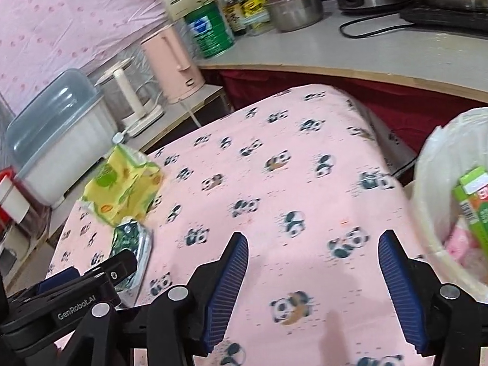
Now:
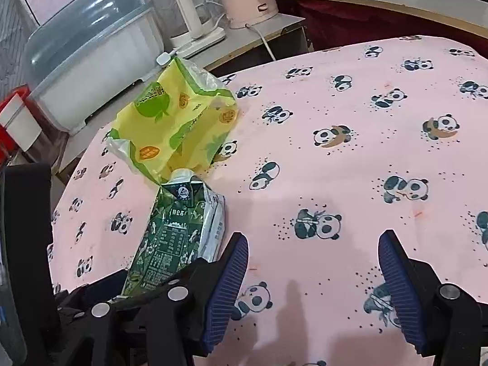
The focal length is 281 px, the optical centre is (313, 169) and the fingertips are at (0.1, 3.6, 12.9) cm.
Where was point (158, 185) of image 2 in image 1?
[113, 227]
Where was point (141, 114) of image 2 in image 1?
[99, 185]
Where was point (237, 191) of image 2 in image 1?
[159, 225]
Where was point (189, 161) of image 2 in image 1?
[133, 212]
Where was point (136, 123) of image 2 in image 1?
[97, 191]
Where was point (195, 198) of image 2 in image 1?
[134, 232]
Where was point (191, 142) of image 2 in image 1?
[134, 200]
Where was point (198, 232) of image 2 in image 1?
[136, 251]
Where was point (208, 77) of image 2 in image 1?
[139, 156]
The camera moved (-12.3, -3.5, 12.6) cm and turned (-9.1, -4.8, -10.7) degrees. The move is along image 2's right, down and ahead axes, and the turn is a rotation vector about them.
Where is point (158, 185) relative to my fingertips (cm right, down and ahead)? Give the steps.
Match in image 1: (113, 227)
Lens distortion: too large to triangulate
Depth by eye ≈ 21.6 cm
Right of the camera ≈ -13.4 cm
Down from the camera ≈ 1.4 cm
From the fingertips = (right, down, depth) - fingertips = (-13.4, 1.4, 21.6) - (0.1, 3.6, 12.9) = (-13.5, -2.2, 8.7) cm
Would the fingertips close on that exact spot? no
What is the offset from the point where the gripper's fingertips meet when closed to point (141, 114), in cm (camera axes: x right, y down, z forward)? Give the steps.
Match in image 1: (99, 185)
Lens distortion: too large to triangulate
Depth by eye ≈ 22.6 cm
Right of the camera ≈ -16.3 cm
Down from the camera ≈ -5.2 cm
From the fingertips = (right, down, depth) - fingertips = (-16.3, -5.2, 22.6) - (0.1, 3.6, 12.9) = (-16.4, -8.8, 9.7) cm
Would the fingertips close on that exact spot? no
